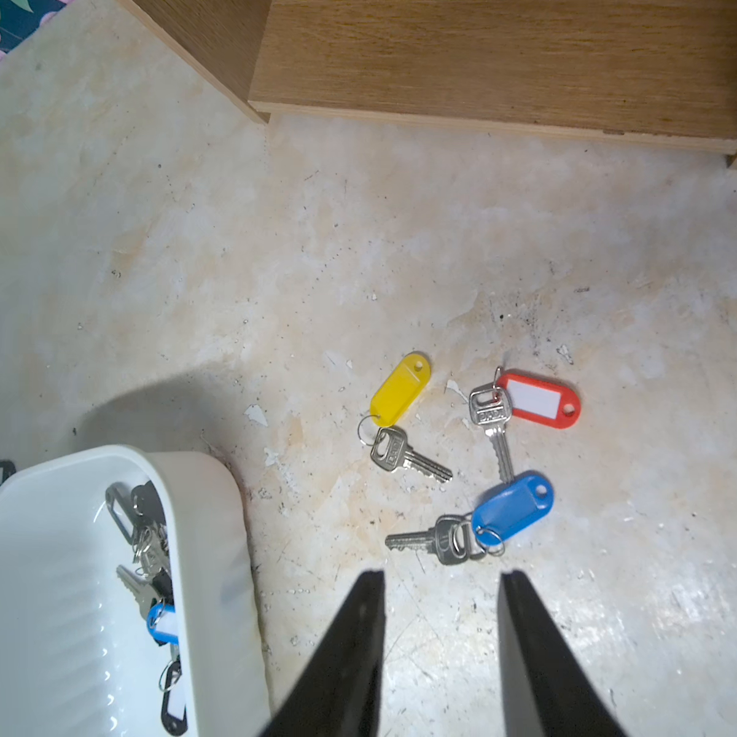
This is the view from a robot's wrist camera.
Which horizontal direction in the camera image points from the yellow-tagged key at pixel column 409, row 377 toward the red-tagged key at pixel column 544, row 400: left or right?
right
If an object sitting exactly at the photo's centre swapped places with the blue-tagged key at pixel column 524, row 502, which way would the blue-tagged key at pixel column 524, row 502 move, left or right?
left
Would a person facing the camera need to reach to their left to get the red-tagged key at pixel column 544, row 400?
yes
Would the claim 'the yellow-tagged key at pixel column 409, row 377 sits to the left of the blue-tagged key at pixel column 524, row 502 from the camera's view' be accurate?
yes
